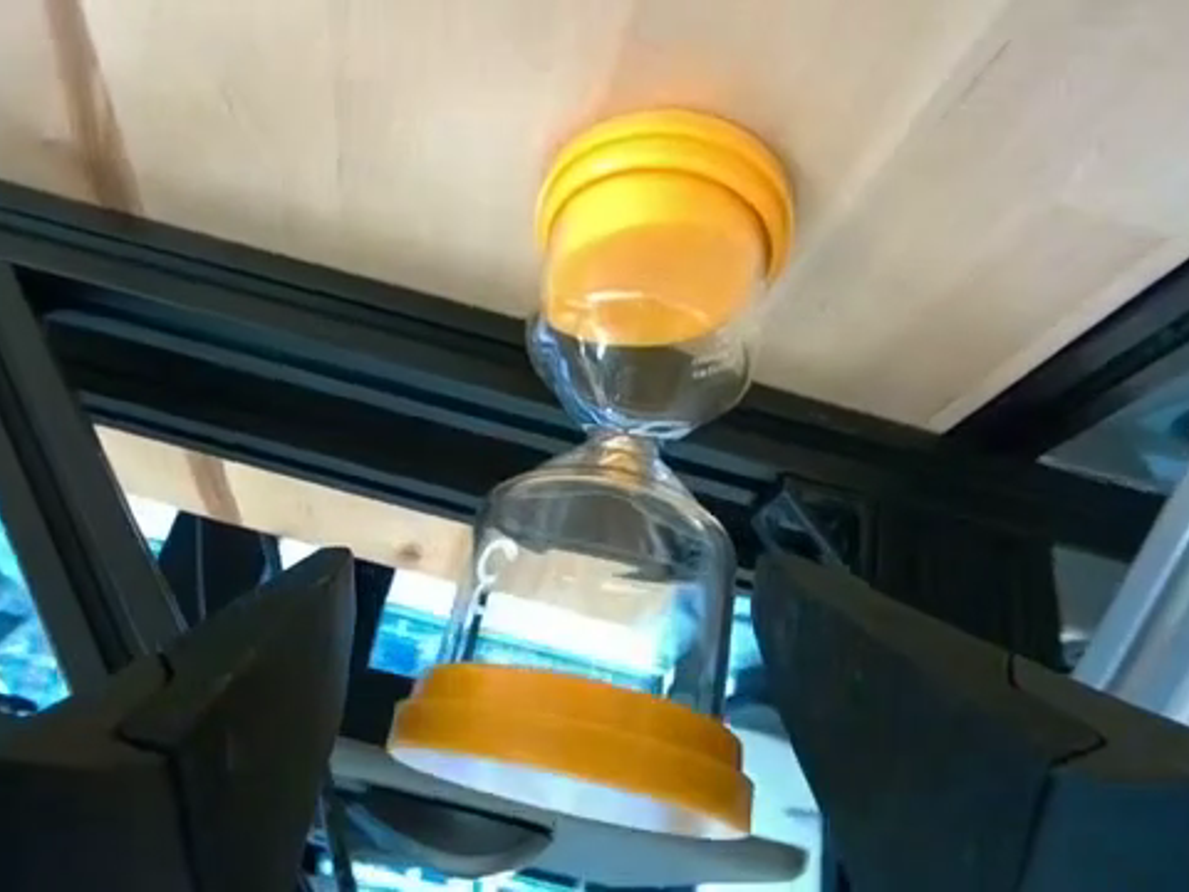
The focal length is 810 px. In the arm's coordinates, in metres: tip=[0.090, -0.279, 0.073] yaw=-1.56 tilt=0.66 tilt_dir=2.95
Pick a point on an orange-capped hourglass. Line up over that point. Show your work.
Orange-capped hourglass: at (635, 472)
Spot straight below the gripper: (575, 392)
Error right in the image ≈ 0.009 m
Error up in the image ≈ 0.013 m, after correcting for the viewing angle (in raw pixels, the point is below the landing spot)
Image right, in the arm's axes = (cos(yaw), sin(yaw)) = (cos(-1.56), sin(-1.56)) = (0.011, -1.000)
Image up, in the arm's axes = (-sin(yaw), cos(yaw)) = (1.000, 0.011)
Move = error right × image right + error up × image up = 0.009 × (0.011, -1.000) + 0.013 × (1.000, 0.011) = (0.013, -0.009) m
New position = tip + move = (0.090, -0.279) + (0.013, -0.009) = (0.103, -0.288) m
Distance to move = √(0.013² + (-0.009)²) = 0.016 m
Lined up already (within 0.02 m)? 0.016 < 0.02, so yes
